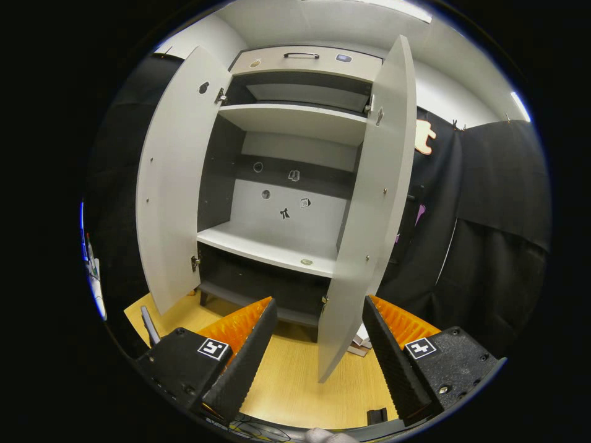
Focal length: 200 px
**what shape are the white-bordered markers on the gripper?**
the markers on the gripper are square.

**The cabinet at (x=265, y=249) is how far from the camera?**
23.9in

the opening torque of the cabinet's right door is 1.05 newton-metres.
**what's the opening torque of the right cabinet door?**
it's 1.05 newton-metres.

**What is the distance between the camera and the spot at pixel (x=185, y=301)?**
26.1in

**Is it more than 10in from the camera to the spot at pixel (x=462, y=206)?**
yes

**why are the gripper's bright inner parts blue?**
they aren't blue, the bright parts of the gripper are orange.

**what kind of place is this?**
it looks like an indoor space with black curtains hung around the sides and a light wood-look surface below.

